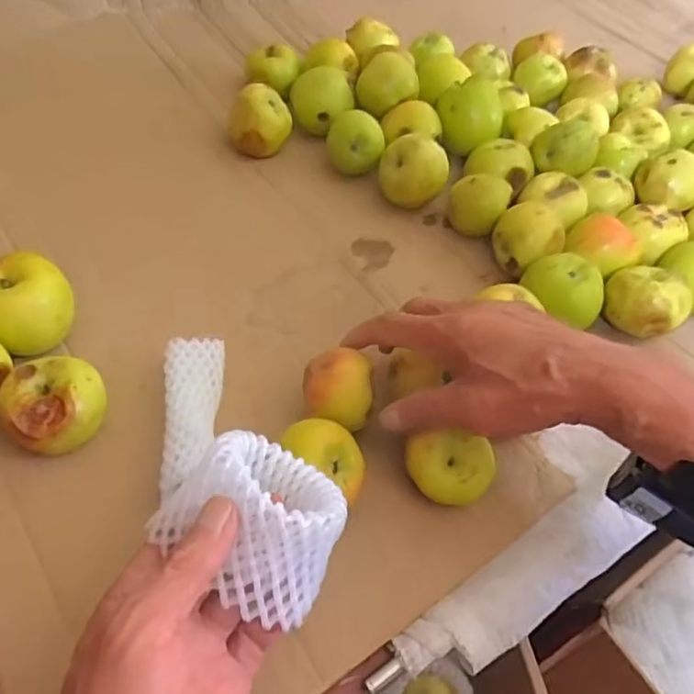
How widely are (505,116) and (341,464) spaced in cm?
43.1

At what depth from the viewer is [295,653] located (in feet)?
1.101

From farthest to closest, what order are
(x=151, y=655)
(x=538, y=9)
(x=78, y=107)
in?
1. (x=538, y=9)
2. (x=78, y=107)
3. (x=151, y=655)

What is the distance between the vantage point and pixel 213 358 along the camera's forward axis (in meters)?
0.428

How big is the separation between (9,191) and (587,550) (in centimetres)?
52.9

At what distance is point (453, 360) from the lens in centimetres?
35.7

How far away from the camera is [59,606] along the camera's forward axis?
1.092ft

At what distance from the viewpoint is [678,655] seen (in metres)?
0.595

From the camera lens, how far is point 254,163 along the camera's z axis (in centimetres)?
61.1

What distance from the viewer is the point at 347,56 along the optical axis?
662 millimetres

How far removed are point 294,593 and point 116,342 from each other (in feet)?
0.825

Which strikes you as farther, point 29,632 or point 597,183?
point 597,183

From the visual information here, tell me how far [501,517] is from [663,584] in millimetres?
320

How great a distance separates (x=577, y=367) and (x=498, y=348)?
42mm

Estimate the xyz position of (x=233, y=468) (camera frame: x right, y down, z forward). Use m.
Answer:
(-0.053, 0.056, 0.286)

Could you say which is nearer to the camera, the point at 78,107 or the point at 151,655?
the point at 151,655

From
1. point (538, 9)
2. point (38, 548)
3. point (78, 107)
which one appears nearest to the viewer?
point (38, 548)

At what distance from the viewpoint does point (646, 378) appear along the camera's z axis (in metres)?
0.309

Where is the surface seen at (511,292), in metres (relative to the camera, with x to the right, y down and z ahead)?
(0.123, -0.041, 0.461)

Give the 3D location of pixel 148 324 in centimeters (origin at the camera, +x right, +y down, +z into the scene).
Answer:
(-15.3, -1.7, 47.4)

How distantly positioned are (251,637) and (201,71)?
62.1 centimetres

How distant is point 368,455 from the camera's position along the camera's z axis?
0.415 m

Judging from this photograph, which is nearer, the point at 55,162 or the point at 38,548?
the point at 38,548
